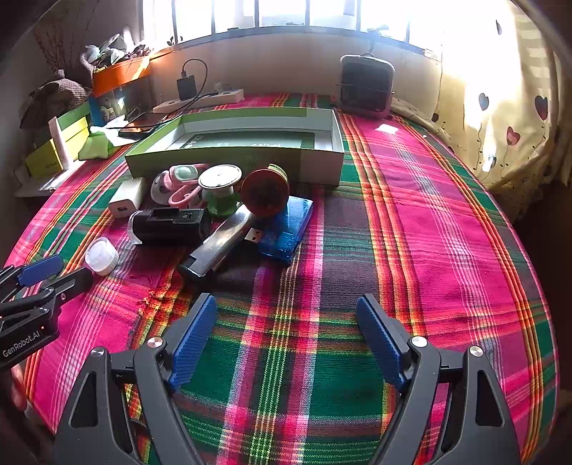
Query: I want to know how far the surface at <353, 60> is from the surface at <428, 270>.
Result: 0.414 metres
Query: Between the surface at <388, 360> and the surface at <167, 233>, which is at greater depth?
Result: the surface at <167, 233>
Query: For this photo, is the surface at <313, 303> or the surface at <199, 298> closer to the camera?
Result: the surface at <199, 298>
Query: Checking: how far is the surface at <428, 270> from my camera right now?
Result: 0.134 metres
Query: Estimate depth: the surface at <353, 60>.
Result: 0.309 metres
